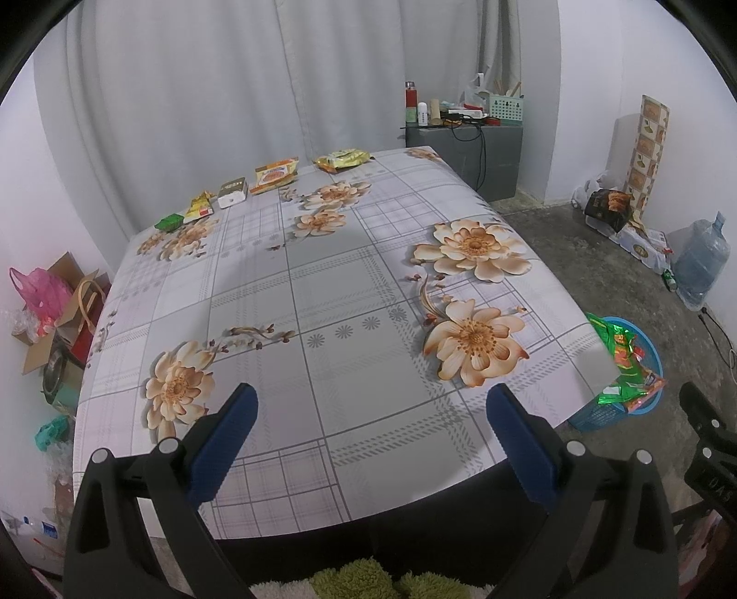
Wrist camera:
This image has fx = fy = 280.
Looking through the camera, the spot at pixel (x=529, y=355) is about 19.0 centimeters away.
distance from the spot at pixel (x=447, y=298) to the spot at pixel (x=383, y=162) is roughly 36.1 centimeters
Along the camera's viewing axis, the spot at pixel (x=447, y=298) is 23.8 centimeters out.
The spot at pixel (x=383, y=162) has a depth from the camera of 47.8 centimeters.
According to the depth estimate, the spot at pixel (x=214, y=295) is 28.3 centimeters from the camera.
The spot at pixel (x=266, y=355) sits 22.1 centimeters from the camera.
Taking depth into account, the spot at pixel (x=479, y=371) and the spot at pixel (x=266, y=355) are 16.6 centimeters apart.
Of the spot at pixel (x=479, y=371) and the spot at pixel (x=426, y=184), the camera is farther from the spot at pixel (x=426, y=184).
